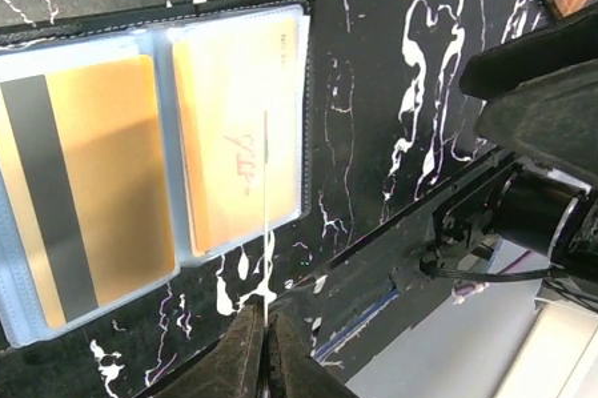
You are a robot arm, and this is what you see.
Prompt: 12 centimeters of clearance, enough for the gold credit card at (75, 132)? Answer yes or no.
Response: Yes

Prompt: Camera distance of the card holder at (111, 159), in centimetres?
Response: 17.2 centimeters

